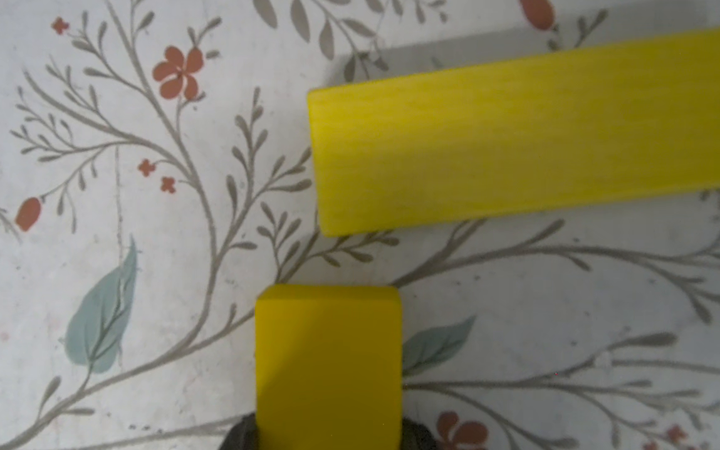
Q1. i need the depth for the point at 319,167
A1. 8.6cm

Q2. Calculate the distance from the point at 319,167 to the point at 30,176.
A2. 7.7cm

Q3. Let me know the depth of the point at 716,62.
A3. 8.3cm

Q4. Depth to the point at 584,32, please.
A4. 9.8cm

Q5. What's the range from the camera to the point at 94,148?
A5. 10.1cm

